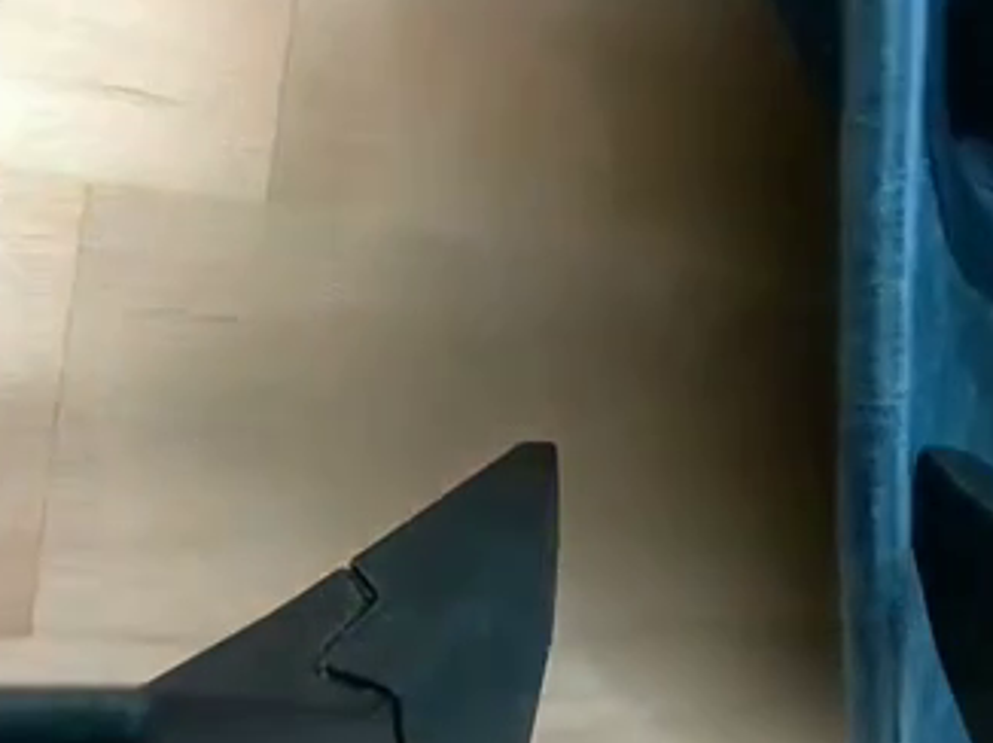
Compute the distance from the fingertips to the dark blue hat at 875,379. 3.2 centimetres
